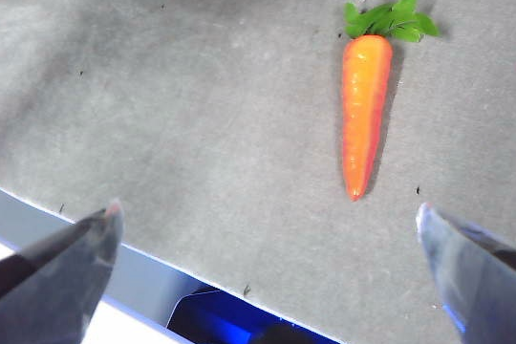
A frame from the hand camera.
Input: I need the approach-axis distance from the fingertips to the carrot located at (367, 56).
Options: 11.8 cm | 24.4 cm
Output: 24.4 cm
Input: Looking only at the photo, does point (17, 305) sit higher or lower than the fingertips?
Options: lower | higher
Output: lower
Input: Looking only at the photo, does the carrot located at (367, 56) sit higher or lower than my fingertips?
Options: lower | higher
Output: higher
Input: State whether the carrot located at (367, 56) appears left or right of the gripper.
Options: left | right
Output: right
